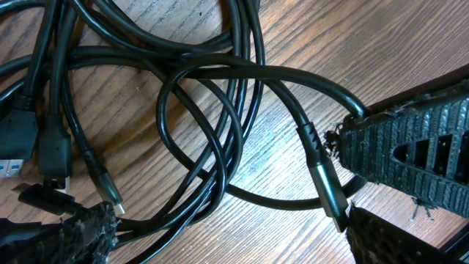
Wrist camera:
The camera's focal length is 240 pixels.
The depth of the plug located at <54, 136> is 123 mm.
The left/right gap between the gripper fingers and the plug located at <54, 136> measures 93 mm left.
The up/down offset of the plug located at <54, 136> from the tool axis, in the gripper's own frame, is 16 mm up.
